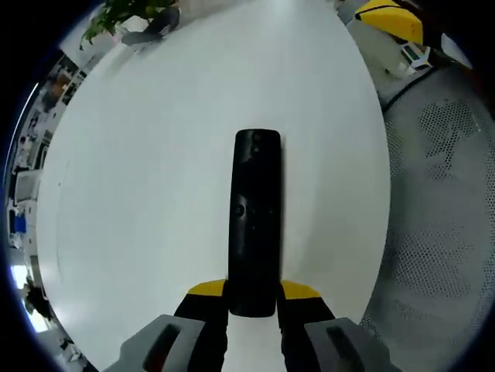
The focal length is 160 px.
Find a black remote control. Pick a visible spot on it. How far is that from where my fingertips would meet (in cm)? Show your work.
Where the fingertips would meet: at (252, 262), depth ≈ 12.4 cm
Black remote control: at (253, 282), depth ≈ 10.6 cm
Ahead = object depth - fingertip depth = 10.6 - 12.4 = -1.8 cm
Right of the fingertips ≈ 0.1 cm
Down from the fingertips ≈ 0.9 cm
Straight-line distance = √(ahead² + right² + down²) = √((-1.8)² + 0.1² + 0.9²) = 2.0 cm
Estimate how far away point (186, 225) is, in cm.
13.5
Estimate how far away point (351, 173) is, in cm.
13.4
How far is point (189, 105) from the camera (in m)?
0.154
